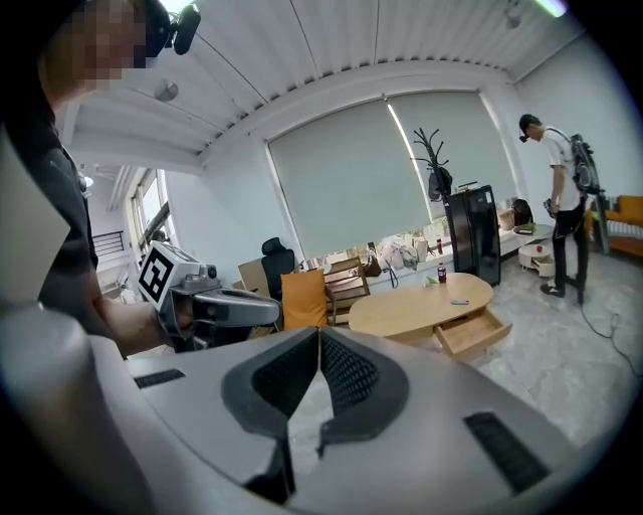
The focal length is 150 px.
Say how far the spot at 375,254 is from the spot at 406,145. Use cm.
roughly 147.6 cm
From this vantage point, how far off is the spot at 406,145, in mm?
1517 mm or so.
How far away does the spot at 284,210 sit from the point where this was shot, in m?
The spot at 284,210 sits about 1.944 m away.
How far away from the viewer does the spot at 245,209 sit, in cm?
193.0 cm from the camera.
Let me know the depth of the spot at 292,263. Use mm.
I'd estimate 1724 mm.
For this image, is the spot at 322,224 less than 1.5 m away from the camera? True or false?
false
